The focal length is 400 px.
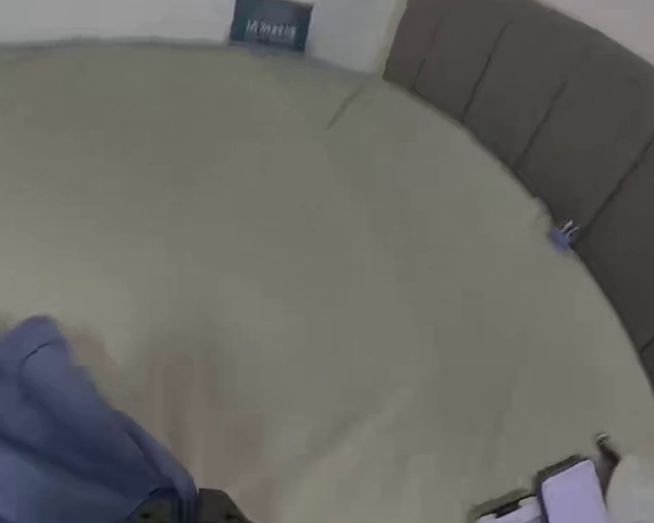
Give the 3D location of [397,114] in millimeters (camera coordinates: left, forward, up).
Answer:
(-123, 621, 233)

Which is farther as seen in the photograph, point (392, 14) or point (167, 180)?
point (392, 14)

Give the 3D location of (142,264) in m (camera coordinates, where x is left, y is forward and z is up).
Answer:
(0.120, 0.240, 0.000)

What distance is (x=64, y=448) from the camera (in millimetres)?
132

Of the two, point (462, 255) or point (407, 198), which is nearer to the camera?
point (462, 255)

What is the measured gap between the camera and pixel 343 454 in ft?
0.67

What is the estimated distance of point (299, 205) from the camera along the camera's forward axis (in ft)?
1.13

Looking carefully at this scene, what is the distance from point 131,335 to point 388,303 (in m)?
0.18

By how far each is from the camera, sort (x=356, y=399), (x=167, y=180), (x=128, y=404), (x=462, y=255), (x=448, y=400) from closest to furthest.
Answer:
(x=128, y=404)
(x=356, y=399)
(x=448, y=400)
(x=167, y=180)
(x=462, y=255)

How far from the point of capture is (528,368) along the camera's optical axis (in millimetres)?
310

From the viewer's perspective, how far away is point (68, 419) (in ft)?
0.44

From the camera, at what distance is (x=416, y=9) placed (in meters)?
0.76

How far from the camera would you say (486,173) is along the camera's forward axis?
52.8 cm

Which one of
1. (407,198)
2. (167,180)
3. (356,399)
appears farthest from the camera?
(407,198)

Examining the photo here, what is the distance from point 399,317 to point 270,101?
0.36 metres

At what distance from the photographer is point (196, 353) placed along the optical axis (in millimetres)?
211

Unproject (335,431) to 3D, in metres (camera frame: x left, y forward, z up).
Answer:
(-0.009, 0.211, -0.094)

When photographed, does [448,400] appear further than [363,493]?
Yes

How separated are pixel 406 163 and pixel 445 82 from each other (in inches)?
12.97

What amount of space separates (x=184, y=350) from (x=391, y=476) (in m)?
0.14

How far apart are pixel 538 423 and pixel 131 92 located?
55.1 cm

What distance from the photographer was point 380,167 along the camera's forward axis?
45.0 cm

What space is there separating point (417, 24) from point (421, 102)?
0.20 m
